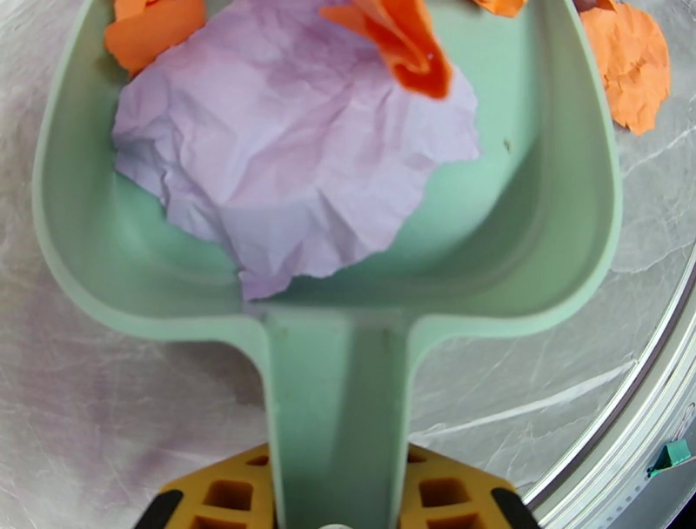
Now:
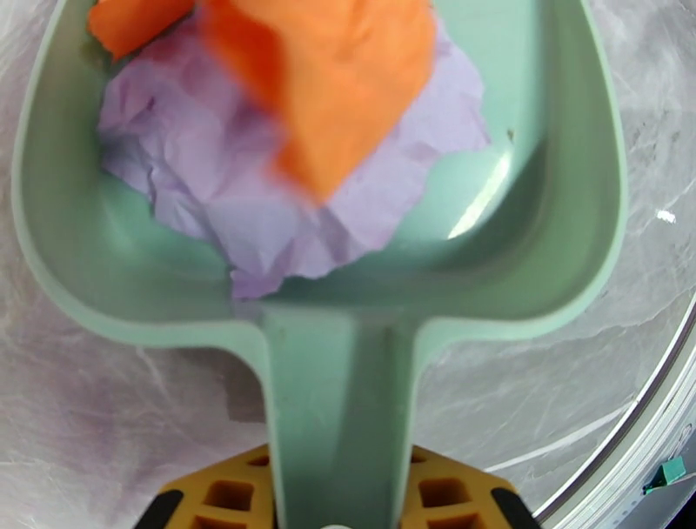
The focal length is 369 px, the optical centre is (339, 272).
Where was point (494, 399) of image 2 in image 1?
hidden
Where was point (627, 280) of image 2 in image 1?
hidden
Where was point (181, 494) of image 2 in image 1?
on the gripper
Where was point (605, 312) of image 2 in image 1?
hidden
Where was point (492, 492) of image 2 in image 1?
on the gripper
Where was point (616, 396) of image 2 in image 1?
[614, 351]
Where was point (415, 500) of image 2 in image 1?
on the gripper
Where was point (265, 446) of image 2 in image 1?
on the gripper
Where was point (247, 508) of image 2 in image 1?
on the gripper
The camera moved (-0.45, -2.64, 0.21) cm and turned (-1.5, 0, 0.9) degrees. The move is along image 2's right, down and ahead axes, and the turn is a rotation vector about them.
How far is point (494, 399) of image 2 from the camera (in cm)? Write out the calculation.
Match in image 1: hidden, so can't triangulate
Estimated depth ≈ 10.7 cm
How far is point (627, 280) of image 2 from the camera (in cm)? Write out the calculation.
Match in image 1: hidden, so can't triangulate
Estimated depth ≈ 10.3 cm
